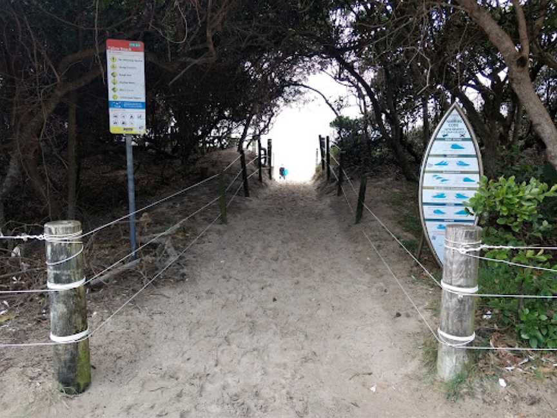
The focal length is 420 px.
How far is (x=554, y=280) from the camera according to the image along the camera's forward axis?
3.26 meters

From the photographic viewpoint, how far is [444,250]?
297cm

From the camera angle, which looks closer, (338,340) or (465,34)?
(338,340)

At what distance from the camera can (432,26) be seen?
19.0 feet

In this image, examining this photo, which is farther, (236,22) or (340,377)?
(236,22)

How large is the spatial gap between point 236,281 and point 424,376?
2420 millimetres

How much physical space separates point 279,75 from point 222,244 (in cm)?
686

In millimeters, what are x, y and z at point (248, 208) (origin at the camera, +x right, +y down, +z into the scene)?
(-578, -6, 8109)

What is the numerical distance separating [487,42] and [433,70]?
1262mm

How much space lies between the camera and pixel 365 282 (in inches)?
193

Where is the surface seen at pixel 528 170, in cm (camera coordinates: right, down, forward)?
(309, -47, 519)

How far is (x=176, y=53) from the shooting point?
6039 mm

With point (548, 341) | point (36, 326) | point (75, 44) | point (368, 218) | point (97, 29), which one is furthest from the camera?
point (368, 218)

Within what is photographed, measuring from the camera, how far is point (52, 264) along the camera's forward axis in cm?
281

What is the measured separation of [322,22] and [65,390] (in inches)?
285

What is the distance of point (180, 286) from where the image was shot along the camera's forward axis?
4.69 m

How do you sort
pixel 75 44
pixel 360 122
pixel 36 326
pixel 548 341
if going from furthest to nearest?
pixel 360 122 → pixel 75 44 → pixel 36 326 → pixel 548 341

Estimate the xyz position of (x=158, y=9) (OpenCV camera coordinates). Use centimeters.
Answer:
(-143, -239, 504)

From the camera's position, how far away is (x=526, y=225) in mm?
4566

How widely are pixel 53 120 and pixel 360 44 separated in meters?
5.23

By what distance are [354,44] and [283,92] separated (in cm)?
600

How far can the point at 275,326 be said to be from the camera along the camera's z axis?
4.00 meters
